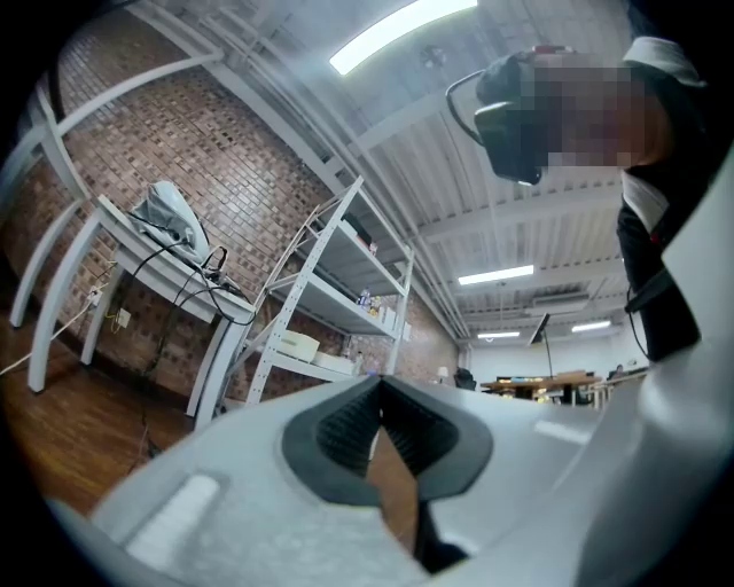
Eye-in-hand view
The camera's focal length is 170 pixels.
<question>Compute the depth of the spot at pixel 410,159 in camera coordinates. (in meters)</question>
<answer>About 1.73 meters</answer>
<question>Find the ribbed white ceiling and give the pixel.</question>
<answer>458,217</answer>
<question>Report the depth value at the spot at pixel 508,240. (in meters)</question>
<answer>About 2.13 meters</answer>
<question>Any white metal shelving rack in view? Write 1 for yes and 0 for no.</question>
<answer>1</answer>
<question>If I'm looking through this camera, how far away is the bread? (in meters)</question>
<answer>No bread visible</answer>
